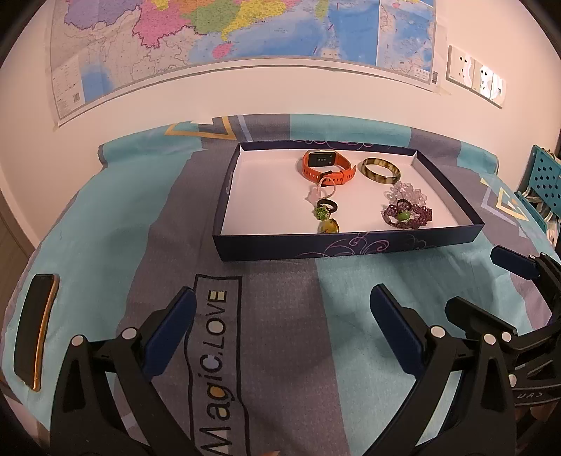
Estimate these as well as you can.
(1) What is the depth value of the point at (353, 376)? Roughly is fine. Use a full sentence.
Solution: The depth at the point at (353, 376) is 11 centimeters.
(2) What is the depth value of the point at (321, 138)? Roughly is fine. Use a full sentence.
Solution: The depth at the point at (321, 138) is 37 centimeters.
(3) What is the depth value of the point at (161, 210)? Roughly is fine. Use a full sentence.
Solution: The depth at the point at (161, 210) is 23 centimeters.
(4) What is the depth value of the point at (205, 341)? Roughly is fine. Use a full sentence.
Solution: The depth at the point at (205, 341) is 13 centimeters.
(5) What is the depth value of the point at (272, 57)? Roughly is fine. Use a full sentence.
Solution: The depth at the point at (272, 57) is 29 centimeters.
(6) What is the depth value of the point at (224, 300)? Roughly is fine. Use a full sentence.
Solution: The depth at the point at (224, 300) is 16 centimeters.
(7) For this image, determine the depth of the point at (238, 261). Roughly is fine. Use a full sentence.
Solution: The estimated depth of the point at (238, 261) from the camera is 18 centimeters.
